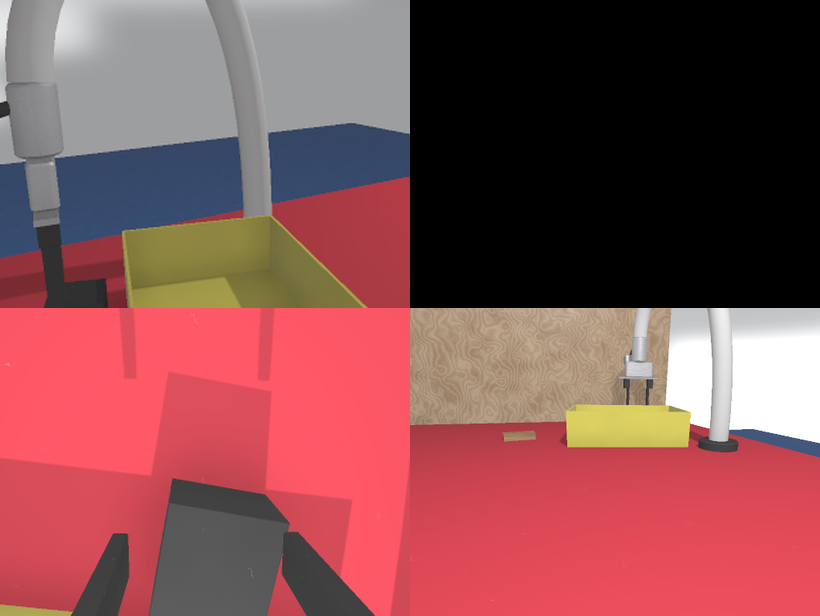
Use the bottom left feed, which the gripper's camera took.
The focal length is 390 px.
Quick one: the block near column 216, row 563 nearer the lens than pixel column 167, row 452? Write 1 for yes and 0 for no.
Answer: 1
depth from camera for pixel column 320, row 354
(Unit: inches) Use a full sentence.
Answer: Looking through the camera, pixel column 320, row 354 is about 8.2in away.
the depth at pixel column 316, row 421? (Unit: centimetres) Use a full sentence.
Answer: The z-distance from the camera to pixel column 316, row 421 is 21.5cm.
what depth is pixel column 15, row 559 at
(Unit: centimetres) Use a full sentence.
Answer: The distance from the camera to pixel column 15, row 559 is 21.8cm.
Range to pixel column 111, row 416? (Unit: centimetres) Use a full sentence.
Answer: In this image, the depth of pixel column 111, row 416 is roughly 20.8cm.
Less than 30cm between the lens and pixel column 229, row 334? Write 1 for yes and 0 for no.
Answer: 1
